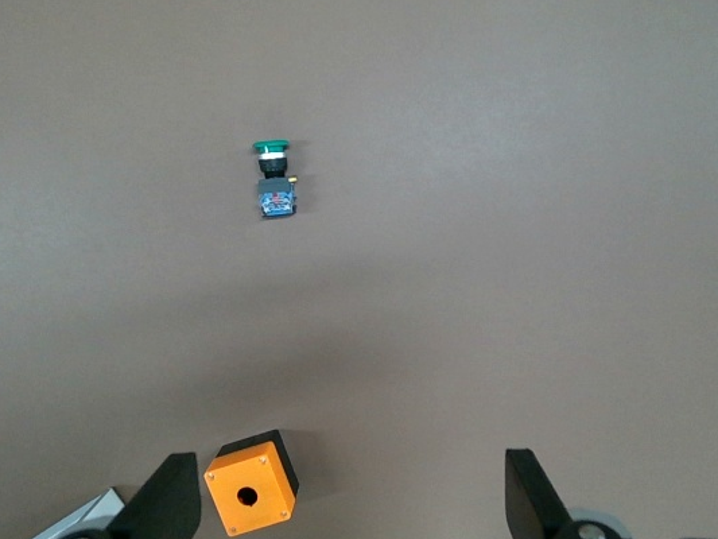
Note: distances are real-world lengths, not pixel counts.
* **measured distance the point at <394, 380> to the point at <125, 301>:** 317 mm
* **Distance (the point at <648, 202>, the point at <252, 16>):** 469 mm
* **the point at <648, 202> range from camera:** 552 mm
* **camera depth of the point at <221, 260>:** 590 mm
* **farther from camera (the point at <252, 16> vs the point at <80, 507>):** The point at <80, 507>
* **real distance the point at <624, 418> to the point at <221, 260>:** 497 mm
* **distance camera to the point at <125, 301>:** 602 mm
